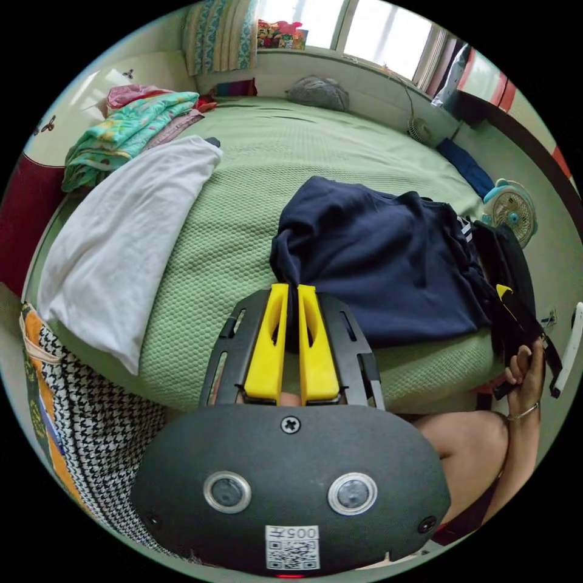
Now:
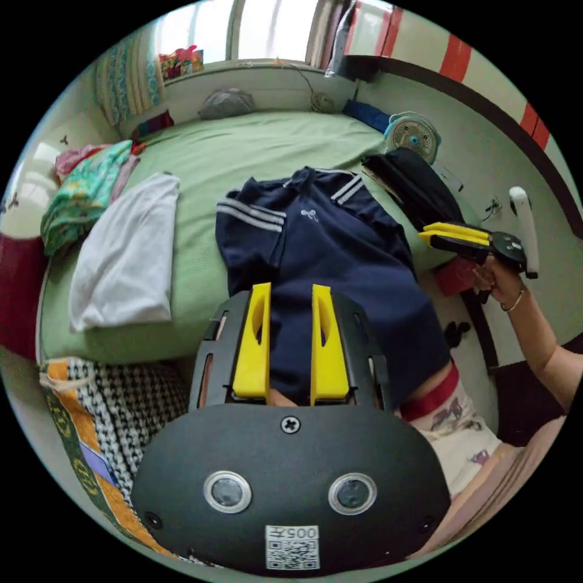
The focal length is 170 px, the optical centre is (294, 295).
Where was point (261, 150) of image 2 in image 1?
[347, 155]
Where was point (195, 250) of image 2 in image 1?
[197, 282]
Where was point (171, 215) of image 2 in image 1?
[184, 206]
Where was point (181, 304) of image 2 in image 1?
[155, 360]
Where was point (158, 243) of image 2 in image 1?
[146, 250]
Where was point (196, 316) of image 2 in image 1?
[171, 385]
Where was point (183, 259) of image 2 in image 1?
[176, 288]
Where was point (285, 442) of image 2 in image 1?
on the gripper
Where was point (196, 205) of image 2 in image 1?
[229, 201]
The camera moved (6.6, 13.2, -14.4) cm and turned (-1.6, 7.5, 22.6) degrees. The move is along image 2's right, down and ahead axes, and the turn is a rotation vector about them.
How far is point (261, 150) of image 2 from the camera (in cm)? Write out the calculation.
Match in image 1: (347, 155)
Lens distortion: too large to triangulate
Estimated depth ~ 50.8 cm
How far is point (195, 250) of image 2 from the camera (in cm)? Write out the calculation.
Match in image 1: (197, 282)
Lens distortion: too large to triangulate
Estimated depth ~ 33.1 cm
